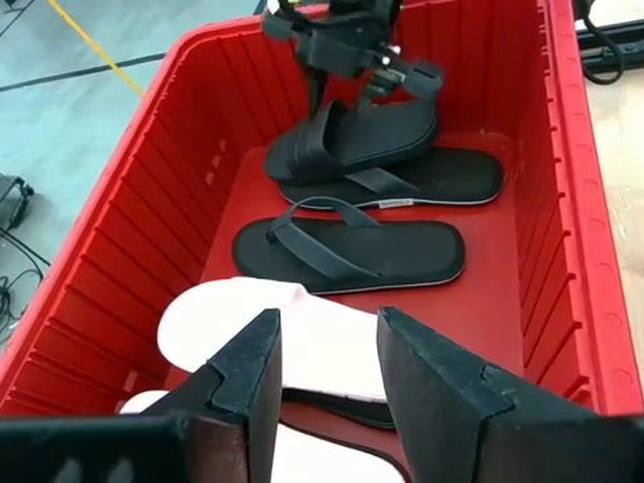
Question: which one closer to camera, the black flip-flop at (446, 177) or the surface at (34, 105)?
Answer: the black flip-flop at (446, 177)

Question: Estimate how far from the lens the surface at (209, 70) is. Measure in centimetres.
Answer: 58.0 cm

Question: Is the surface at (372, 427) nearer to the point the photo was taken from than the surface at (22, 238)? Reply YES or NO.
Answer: YES

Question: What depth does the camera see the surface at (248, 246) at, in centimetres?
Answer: 58.4 cm

